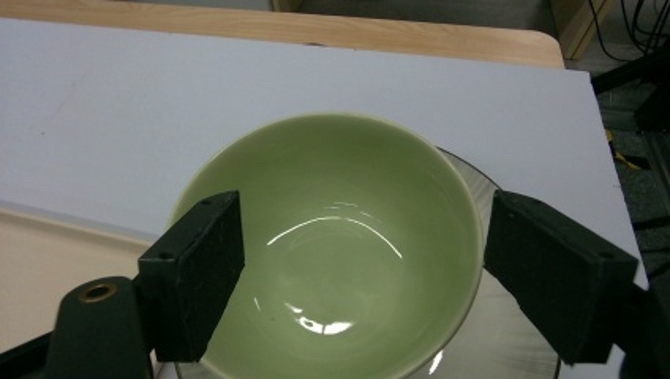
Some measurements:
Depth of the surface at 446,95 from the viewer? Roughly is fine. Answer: 11 inches
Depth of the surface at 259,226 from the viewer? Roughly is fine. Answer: 7 inches
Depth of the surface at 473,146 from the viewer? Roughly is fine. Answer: 10 inches
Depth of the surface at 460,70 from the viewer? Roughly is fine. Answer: 12 inches
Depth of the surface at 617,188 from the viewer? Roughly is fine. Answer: 8 inches
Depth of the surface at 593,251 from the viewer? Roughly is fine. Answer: 3 inches
